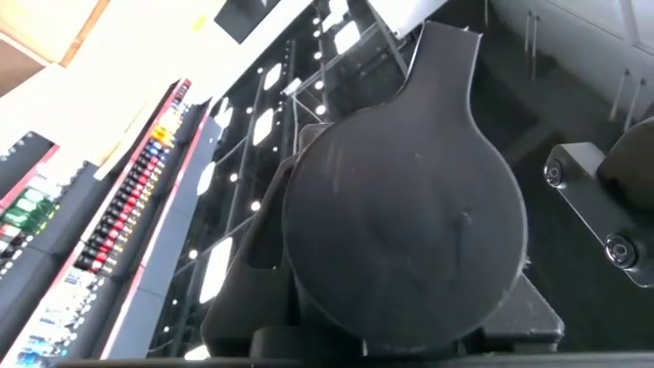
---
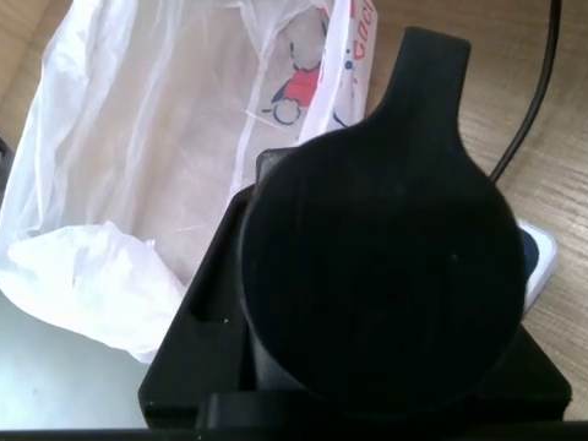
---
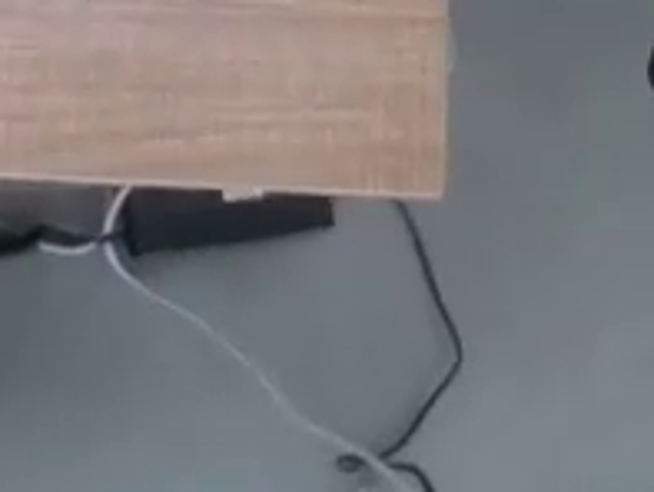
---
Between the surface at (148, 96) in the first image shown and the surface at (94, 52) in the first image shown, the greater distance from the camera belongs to the surface at (148, 96) in the first image shown.
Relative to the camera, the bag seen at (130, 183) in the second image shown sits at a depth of 33.8 centimetres.
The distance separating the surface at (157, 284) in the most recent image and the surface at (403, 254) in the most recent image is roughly 25.4 centimetres.
